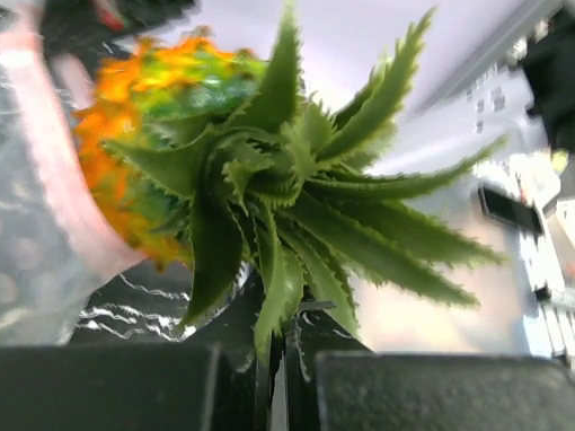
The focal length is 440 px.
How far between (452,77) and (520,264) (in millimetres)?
336

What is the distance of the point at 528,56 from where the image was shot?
35.0 centimetres

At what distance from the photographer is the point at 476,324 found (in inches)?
25.25

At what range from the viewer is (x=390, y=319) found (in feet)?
1.914

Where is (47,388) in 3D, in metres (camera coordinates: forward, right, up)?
(0.032, -0.017, -0.013)

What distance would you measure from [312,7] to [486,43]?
10.47 inches

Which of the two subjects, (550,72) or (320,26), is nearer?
(550,72)

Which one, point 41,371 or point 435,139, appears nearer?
point 41,371

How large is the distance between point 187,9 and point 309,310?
0.229m

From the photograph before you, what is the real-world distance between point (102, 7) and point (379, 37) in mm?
540

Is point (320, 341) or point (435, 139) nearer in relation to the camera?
point (320, 341)

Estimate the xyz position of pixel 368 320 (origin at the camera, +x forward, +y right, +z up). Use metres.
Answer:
(0.568, 0.104, -0.137)

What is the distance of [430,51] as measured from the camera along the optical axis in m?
0.693

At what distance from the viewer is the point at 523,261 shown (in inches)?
29.62

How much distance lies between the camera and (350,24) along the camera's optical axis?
65.7cm

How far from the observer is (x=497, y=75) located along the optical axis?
1.207 feet

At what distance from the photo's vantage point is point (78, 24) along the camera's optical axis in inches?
9.99
